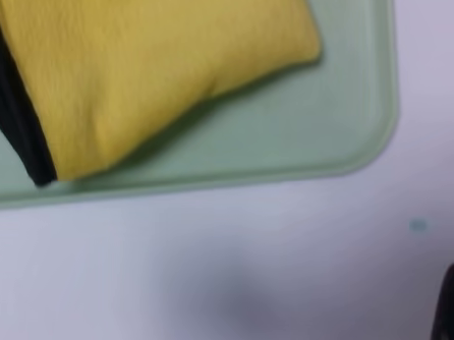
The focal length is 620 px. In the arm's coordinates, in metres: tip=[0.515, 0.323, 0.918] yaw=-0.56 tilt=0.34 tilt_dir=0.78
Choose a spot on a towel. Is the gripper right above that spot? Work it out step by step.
Towel: pixel (138, 33)
Spot straight below the gripper: (128, 201)
Offset right in the image: about 0.004 m
Offset up in the image: about 0.079 m
Image right, in the arm's axes = (cos(yaw), sin(yaw)) = (cos(-0.56), sin(-0.56)) = (0.847, -0.531)
Image up, in the arm's axes = (-sin(yaw), cos(yaw)) = (0.531, 0.847)
Move = offset right * image right + offset up * image up = 0.004 * (0.847, -0.531) + 0.079 * (0.531, 0.847) = (0.045, 0.065) m
New position = tip + move = (0.515, 0.323) + (0.045, 0.065) = (0.560, 0.388) m
Length of the move = sqrt(0.045^2 + 0.065^2) = 0.079 m
Lined up (within 0.02 m)? 0.079 >= 0.02, so no
